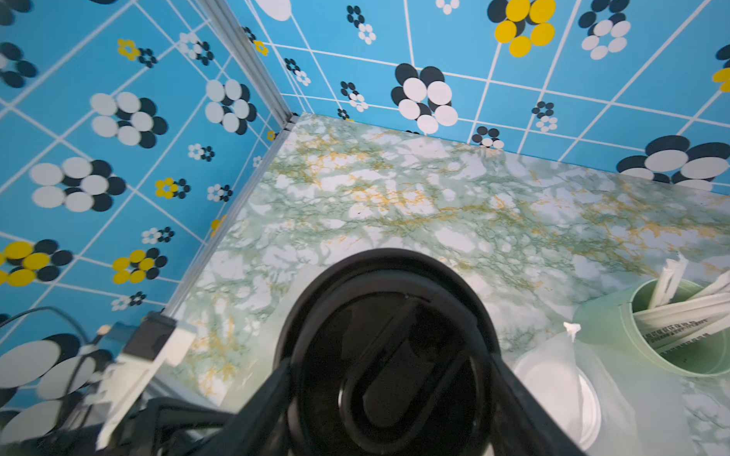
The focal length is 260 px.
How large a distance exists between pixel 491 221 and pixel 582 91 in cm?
26.1

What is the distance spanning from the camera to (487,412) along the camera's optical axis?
8.2 centimetres

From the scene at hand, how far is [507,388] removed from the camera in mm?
74

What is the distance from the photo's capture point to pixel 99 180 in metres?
0.503

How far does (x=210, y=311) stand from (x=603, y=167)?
0.908 metres

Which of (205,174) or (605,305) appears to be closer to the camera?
(605,305)

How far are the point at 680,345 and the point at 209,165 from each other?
920 mm

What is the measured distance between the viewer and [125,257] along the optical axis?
570 millimetres

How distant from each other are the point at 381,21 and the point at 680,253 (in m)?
0.682

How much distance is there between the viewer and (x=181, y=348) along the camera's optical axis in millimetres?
256

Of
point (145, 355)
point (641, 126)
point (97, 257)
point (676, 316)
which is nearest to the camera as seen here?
point (145, 355)

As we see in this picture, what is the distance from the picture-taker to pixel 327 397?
0.289 ft

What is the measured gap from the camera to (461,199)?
578mm

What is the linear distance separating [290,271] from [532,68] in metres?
0.598

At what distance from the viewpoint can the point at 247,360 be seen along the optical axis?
0.540 m

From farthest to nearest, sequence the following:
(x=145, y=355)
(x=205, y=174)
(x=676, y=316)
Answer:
(x=205, y=174) → (x=676, y=316) → (x=145, y=355)

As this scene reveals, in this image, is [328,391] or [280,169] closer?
[328,391]

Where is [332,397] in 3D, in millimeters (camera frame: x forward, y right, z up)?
(88, -10, -53)

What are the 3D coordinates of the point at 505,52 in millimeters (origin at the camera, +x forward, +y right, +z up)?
(427, 241, 280)

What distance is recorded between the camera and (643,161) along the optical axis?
0.478 metres

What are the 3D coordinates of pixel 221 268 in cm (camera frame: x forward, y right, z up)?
(64.0, -34.0, -9.0)

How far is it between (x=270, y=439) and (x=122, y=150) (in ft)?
2.123

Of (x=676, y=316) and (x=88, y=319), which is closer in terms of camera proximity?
(x=676, y=316)
